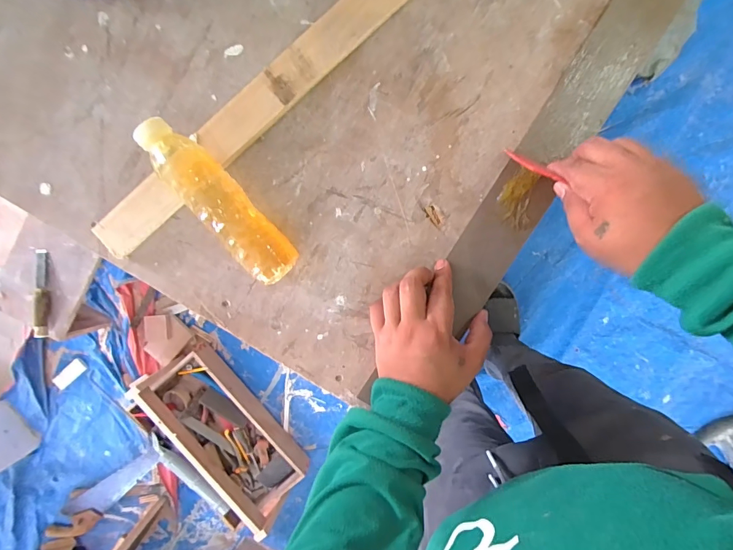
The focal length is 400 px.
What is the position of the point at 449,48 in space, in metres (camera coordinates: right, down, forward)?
(0.083, -0.227, 0.404)

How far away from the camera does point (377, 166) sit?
16.35 inches

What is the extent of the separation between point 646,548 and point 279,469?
1128mm

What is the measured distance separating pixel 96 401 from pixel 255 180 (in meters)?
1.127

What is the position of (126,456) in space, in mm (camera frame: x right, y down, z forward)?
(-732, 552, 1231)

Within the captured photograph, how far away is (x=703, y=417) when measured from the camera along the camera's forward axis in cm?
116.6

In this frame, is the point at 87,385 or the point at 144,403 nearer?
the point at 144,403

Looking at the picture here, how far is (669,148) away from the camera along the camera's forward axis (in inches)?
44.80

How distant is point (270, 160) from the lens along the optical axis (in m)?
0.415

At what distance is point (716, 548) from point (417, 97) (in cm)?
40.2

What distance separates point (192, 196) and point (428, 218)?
22.8cm

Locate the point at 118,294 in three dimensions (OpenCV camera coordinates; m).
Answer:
(-0.705, 0.057, 1.148)

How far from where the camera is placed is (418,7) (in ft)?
1.318

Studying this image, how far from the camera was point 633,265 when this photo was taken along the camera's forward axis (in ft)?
0.965

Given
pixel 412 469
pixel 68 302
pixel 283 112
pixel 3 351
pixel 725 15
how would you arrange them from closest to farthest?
pixel 412 469 < pixel 283 112 < pixel 68 302 < pixel 725 15 < pixel 3 351

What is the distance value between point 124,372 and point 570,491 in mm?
1231

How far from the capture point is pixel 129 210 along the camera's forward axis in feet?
1.350

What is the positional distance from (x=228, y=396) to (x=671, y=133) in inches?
56.92

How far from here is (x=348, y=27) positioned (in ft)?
1.294

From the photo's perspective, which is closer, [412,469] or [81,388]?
[412,469]

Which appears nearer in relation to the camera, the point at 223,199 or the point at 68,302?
the point at 223,199

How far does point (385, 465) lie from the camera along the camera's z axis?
336 mm

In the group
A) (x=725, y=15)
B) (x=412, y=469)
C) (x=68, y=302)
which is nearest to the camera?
(x=412, y=469)
